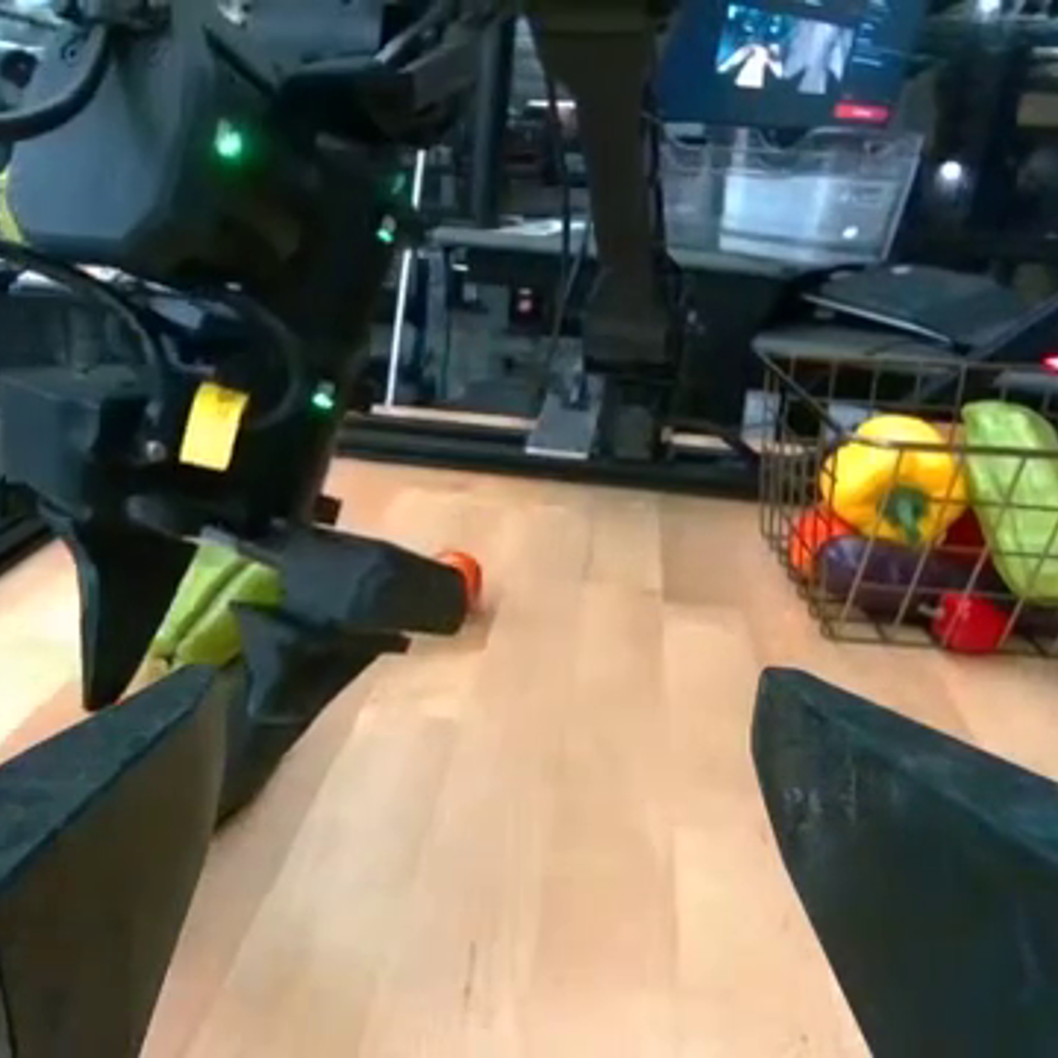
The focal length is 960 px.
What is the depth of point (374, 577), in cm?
26.2
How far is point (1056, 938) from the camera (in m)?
0.064
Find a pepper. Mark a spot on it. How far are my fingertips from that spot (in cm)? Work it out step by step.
Where the fingertips would meet: at (502, 705), depth ≈ 11.0 cm
Pepper: at (891, 486), depth ≈ 55.7 cm
Ahead = object depth - fingertip depth = 55.7 - 11.0 = 44.7 cm
Right of the fingertips ≈ 27.1 cm
Down from the fingertips ≈ -5.0 cm
Straight-line distance = √(ahead² + right² + down²) = √(44.7² + 27.1² + (-5.0)²) = 52.5 cm
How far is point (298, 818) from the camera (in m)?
0.374
